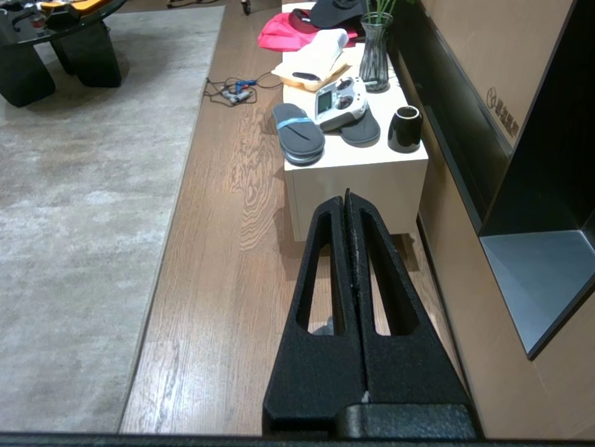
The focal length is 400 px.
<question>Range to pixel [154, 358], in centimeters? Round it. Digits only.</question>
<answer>116</answer>
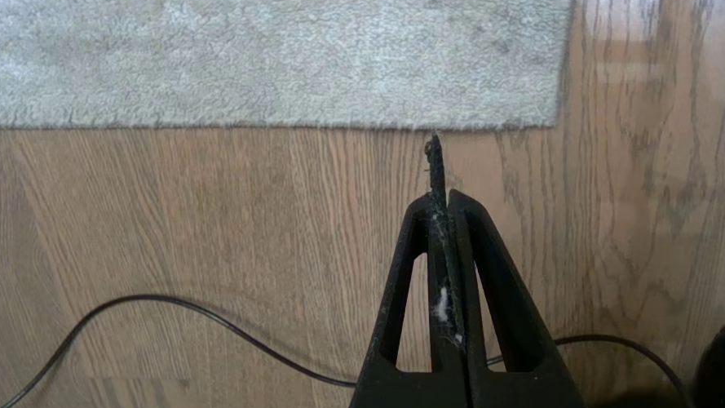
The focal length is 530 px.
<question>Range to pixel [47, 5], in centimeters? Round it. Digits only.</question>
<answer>45</answer>
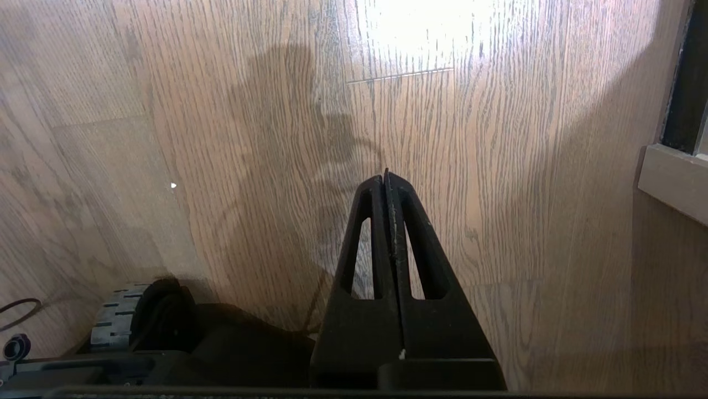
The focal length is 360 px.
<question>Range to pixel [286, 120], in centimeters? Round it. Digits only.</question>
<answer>44</answer>
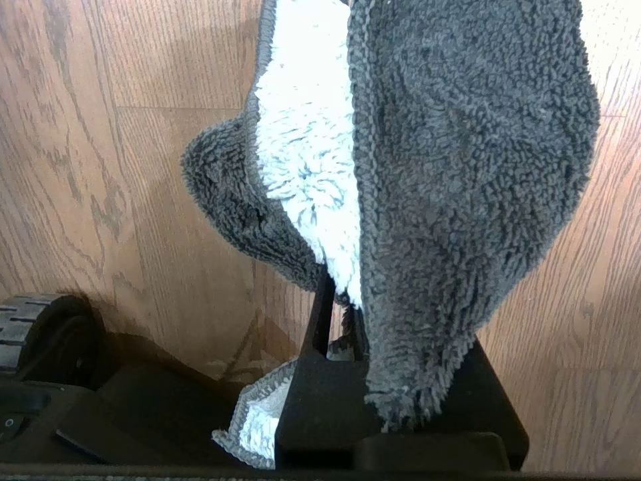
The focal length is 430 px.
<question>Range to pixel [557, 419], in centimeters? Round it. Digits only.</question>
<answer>57</answer>
